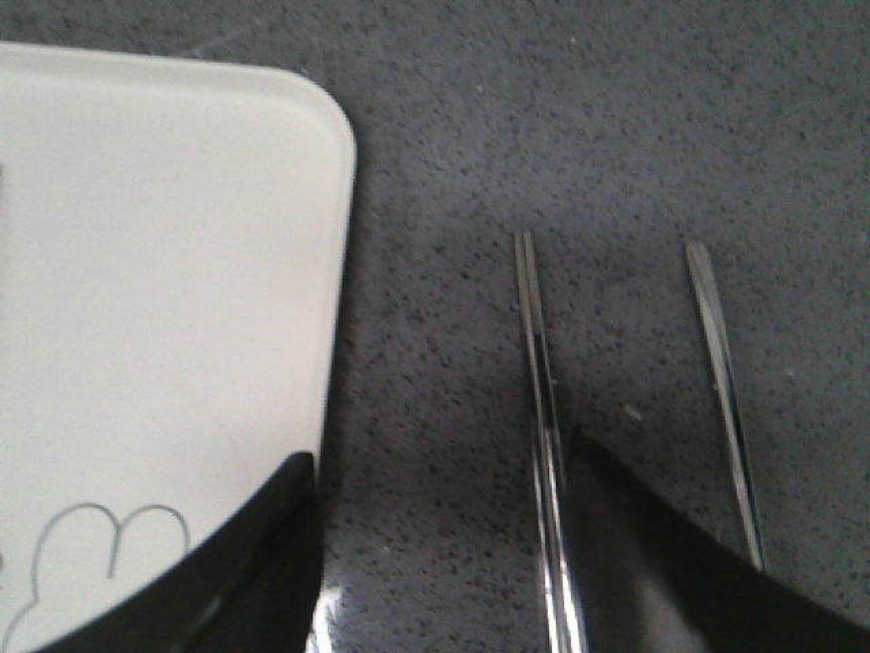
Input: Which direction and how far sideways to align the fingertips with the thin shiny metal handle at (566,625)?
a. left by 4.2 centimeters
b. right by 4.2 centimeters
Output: b
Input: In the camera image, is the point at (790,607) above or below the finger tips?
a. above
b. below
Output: b
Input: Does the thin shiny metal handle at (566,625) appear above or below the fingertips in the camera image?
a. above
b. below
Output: b
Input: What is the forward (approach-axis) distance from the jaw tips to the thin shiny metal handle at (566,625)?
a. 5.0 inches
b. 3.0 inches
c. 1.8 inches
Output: b
